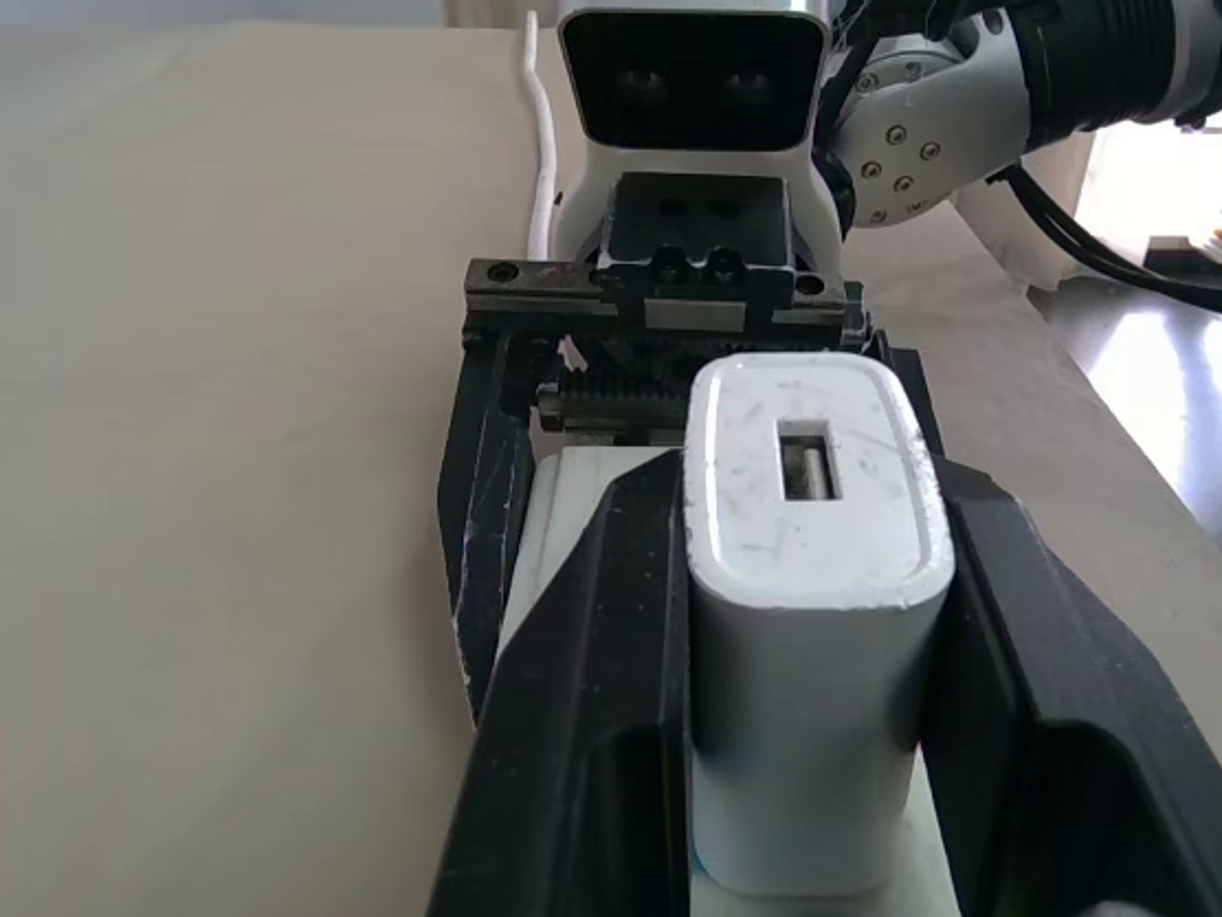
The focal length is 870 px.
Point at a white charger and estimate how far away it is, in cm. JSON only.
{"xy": [807, 608], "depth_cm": 6.7}
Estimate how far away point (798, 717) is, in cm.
7.4
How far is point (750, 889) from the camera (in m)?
0.090
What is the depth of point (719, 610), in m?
0.069
